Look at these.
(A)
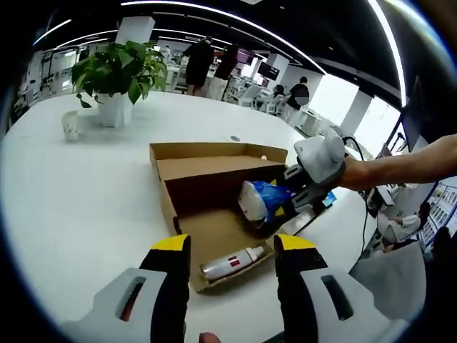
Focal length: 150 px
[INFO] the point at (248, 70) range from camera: 530.8 centimeters
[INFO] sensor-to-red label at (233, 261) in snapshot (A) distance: 19.8 centimeters
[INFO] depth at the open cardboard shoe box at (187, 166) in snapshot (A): 29.2 centimeters
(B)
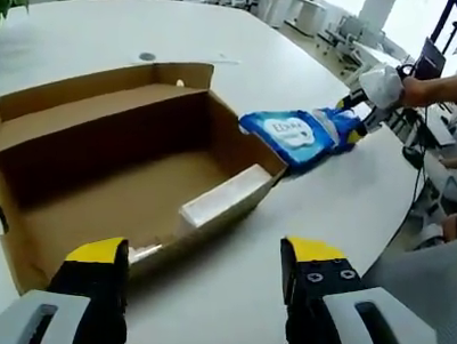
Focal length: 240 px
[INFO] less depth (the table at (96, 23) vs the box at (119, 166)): The box
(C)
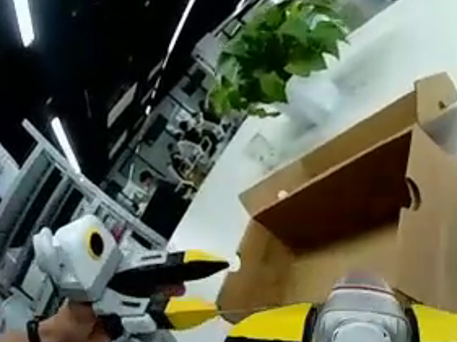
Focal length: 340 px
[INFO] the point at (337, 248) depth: 41.6 centimeters
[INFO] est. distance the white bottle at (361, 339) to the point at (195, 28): 633.3 centimeters
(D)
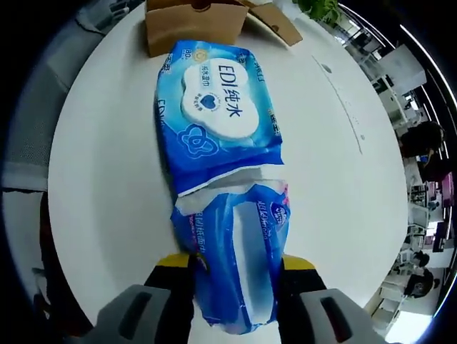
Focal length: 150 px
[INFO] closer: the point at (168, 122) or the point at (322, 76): The point at (168, 122)
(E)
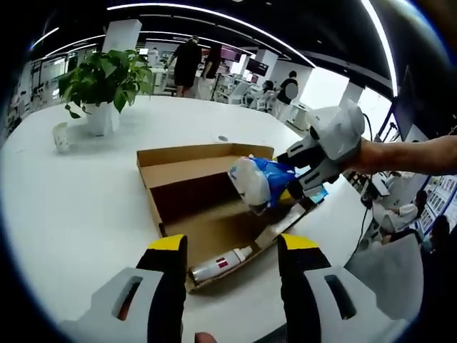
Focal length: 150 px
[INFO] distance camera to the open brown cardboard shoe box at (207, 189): 28.8 centimeters
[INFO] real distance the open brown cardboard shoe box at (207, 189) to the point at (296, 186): 16.4 centimeters
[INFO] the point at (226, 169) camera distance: 30.7 centimeters
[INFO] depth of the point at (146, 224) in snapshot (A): 22.3 centimeters
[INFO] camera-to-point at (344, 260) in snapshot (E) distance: 28.3 centimeters
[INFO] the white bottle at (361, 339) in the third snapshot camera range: 8.4 centimeters
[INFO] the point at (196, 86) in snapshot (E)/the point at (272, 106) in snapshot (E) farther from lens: The point at (272, 106) in snapshot (E)
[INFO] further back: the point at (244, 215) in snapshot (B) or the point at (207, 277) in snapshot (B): The point at (244, 215) in snapshot (B)
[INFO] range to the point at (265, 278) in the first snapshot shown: 21.5 centimeters
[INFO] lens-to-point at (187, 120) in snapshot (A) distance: 59.5 centimeters
